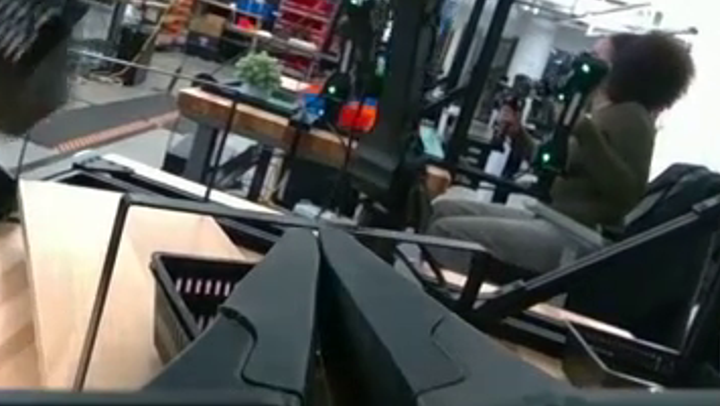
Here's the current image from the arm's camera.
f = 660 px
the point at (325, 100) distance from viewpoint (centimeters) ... 189
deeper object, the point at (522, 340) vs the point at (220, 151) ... point at (220, 151)
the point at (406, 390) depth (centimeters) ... 7
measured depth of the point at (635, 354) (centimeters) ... 75
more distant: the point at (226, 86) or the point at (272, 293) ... point at (226, 86)
